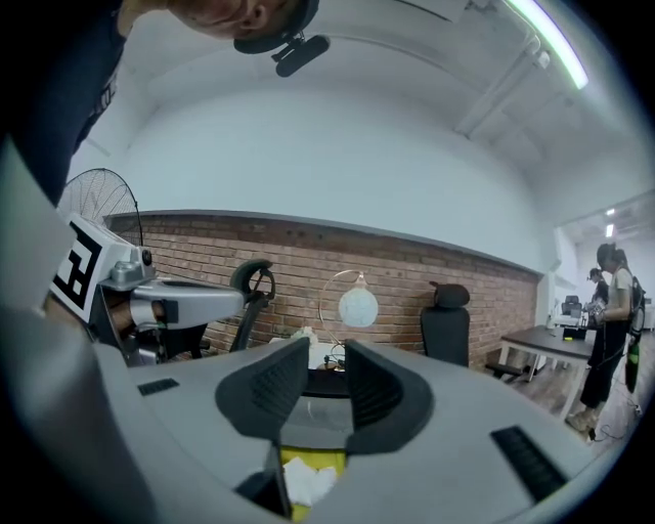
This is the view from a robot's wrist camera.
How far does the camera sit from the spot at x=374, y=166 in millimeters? Approximately 880 mm.
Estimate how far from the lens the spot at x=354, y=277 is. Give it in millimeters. Approximately 918 mm.
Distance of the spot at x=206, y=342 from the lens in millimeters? Approximately 701 mm.
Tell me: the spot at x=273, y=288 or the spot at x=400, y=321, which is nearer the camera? The spot at x=273, y=288.
